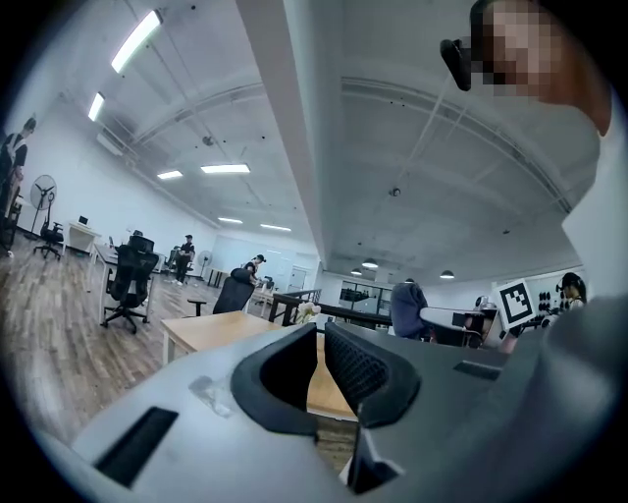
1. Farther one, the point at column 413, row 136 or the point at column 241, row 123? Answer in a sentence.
The point at column 241, row 123 is more distant.
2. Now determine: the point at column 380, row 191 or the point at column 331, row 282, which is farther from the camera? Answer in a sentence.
The point at column 331, row 282 is the more distant one.
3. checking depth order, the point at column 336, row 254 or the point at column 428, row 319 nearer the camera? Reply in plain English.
The point at column 428, row 319, by the look of it.
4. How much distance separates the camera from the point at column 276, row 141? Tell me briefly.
Around 2.52 metres.
